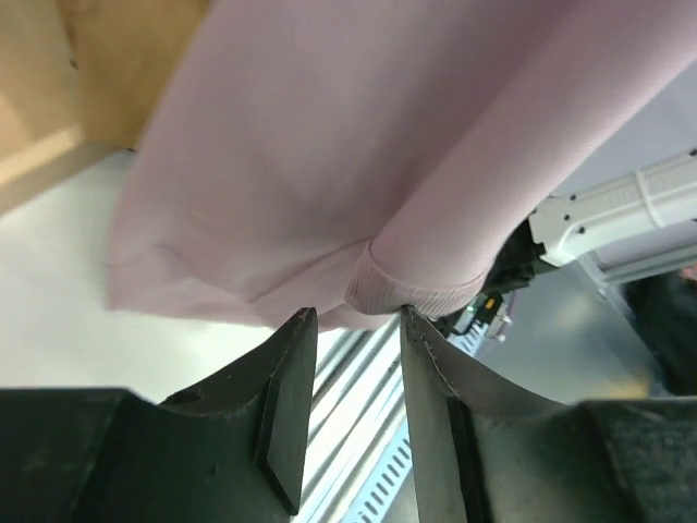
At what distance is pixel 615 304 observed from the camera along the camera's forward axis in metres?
0.777

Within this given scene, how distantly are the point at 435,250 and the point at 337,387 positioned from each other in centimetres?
34.1

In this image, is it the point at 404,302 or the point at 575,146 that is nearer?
the point at 575,146

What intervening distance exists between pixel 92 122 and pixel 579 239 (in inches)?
17.45

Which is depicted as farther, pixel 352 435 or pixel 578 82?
pixel 352 435

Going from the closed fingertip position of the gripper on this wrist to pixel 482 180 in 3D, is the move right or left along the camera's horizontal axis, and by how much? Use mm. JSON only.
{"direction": "right", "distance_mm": 36}

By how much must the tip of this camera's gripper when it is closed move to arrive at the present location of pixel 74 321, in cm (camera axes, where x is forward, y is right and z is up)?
(19.4, -22.9, -3.0)

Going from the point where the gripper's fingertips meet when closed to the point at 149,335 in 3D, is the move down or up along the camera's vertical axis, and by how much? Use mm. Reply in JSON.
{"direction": "down", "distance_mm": 45}

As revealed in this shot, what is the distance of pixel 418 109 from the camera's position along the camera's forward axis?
0.142m

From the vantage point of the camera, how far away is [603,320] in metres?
0.745

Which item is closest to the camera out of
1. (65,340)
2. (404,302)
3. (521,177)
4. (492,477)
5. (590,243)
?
(492,477)

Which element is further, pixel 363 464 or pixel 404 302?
pixel 363 464

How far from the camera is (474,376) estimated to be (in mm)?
86

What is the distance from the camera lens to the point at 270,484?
0.076 meters

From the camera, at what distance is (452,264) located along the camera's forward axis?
141 mm

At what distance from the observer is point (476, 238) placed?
134 mm

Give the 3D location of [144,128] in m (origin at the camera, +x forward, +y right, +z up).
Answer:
(0.355, -0.177, 0.113)

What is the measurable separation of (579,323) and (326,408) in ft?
1.611

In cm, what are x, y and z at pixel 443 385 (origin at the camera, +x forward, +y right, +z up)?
(8.1, 1.7, -2.3)

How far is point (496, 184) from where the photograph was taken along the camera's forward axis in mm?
122

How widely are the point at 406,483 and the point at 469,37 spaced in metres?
0.449

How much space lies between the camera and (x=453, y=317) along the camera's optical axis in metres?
0.550

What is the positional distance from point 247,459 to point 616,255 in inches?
34.02

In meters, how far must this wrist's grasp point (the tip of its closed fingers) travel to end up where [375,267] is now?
0.018

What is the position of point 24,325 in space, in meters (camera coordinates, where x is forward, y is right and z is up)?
(0.326, -0.256, -0.049)

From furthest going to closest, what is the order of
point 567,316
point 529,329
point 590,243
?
point 567,316 → point 529,329 → point 590,243

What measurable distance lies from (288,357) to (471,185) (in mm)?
72
